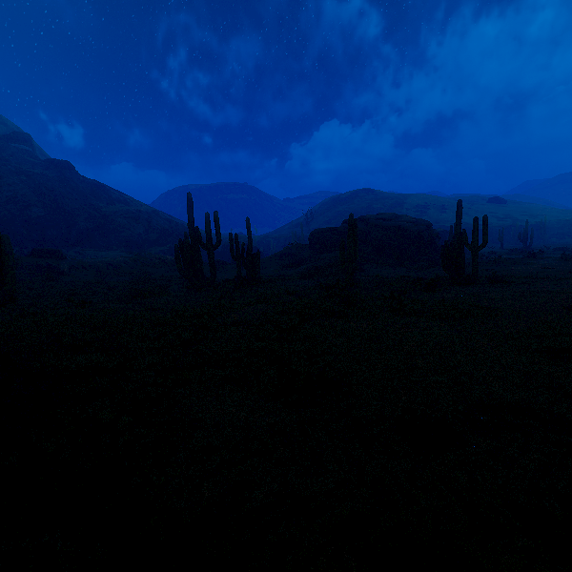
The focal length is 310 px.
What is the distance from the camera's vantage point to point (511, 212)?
78.7m

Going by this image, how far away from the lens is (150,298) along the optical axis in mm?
14747

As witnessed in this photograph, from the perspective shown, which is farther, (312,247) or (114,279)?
(312,247)

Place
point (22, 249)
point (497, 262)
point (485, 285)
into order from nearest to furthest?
point (485, 285) → point (497, 262) → point (22, 249)

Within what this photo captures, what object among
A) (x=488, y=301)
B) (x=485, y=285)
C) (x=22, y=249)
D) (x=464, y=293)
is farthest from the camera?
(x=22, y=249)

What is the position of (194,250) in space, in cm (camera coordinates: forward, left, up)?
(1850, 553, 216)

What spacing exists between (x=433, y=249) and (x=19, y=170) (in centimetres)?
5654

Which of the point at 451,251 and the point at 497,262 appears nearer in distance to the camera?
the point at 451,251

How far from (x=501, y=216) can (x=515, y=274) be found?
7307cm

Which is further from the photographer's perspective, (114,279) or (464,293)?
(114,279)

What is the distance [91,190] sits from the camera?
50.5 meters

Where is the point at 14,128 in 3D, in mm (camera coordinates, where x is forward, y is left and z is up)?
(72629, 64348, 37371)

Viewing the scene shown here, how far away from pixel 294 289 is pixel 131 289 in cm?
858

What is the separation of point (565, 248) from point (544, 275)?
24.3 m

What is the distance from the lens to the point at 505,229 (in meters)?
63.5

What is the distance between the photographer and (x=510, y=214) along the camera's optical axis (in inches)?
2998

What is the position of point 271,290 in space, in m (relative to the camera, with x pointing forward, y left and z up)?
(14.47, 0.71, -0.21)

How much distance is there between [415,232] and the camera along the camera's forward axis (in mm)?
25491

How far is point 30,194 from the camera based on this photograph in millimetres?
40467

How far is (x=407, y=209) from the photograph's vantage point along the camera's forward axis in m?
78.8

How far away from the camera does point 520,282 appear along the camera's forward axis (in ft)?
45.1

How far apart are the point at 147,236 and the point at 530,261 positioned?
4476cm

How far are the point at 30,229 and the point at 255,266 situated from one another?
115 feet
